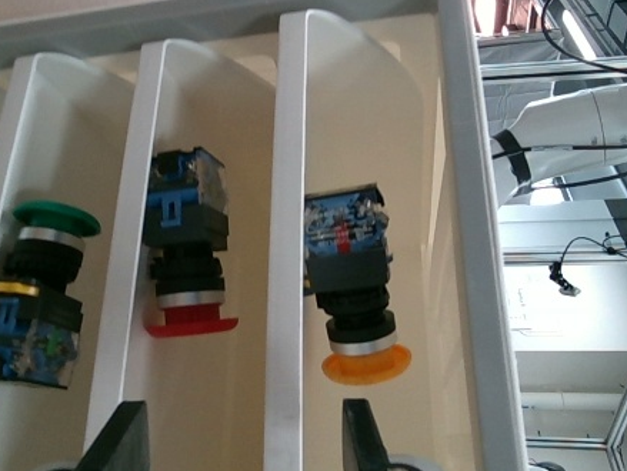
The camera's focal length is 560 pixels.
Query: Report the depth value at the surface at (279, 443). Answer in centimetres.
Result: 17.0 cm
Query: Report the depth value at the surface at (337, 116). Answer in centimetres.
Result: 26.3 cm
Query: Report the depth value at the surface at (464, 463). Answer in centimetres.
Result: 17.8 cm
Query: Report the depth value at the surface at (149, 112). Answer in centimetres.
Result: 23.0 cm
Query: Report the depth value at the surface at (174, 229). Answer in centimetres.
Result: 22.2 cm
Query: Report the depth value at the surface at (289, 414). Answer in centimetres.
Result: 17.3 cm
